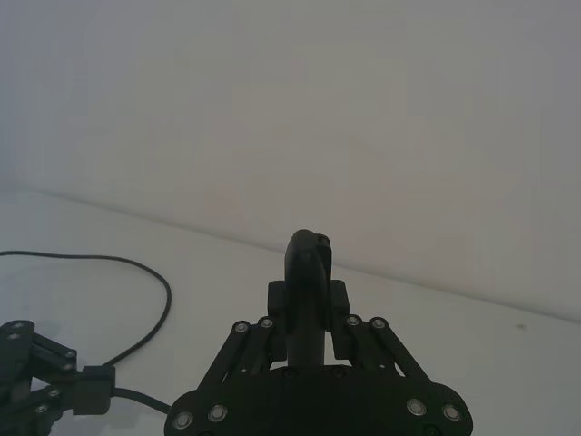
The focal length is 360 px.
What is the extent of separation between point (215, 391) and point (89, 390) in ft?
0.556

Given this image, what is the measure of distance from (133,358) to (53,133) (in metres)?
0.474

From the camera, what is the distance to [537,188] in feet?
1.308

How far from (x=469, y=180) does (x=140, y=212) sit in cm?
52.8

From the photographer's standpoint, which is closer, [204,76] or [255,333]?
[255,333]

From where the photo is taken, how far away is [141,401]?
305 mm

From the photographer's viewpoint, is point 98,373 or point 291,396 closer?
point 291,396

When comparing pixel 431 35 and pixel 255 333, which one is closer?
pixel 255 333

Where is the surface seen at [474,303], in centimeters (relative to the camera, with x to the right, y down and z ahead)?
(23.1, 10.9, 45.1)

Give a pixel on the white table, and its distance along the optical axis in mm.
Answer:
(436, 318), 424 mm

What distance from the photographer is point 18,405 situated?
0.653ft

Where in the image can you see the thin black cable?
[168,302]

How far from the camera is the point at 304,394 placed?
0.104 metres

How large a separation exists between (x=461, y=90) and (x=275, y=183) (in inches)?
10.31

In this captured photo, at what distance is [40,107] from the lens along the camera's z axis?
60.4 cm

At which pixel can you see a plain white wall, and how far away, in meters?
(273, 109), 0.465 meters

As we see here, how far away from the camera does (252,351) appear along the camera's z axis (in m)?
0.133

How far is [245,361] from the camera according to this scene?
0.127m

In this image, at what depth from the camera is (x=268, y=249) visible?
56.0 cm

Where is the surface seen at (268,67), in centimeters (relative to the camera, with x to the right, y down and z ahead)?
(-3.0, -18.7, 44.2)
